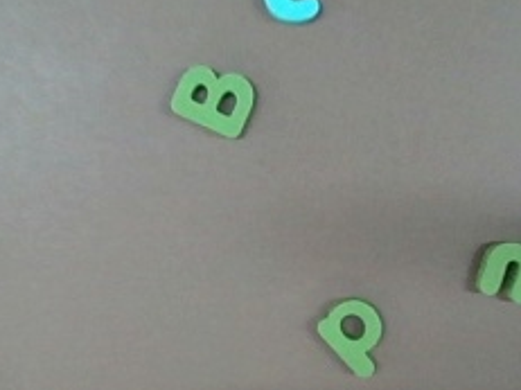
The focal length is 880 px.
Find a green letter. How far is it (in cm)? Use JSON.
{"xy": [201, 91], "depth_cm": 36.8}
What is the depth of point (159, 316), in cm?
38.6
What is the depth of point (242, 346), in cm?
38.9
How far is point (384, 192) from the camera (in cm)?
37.7
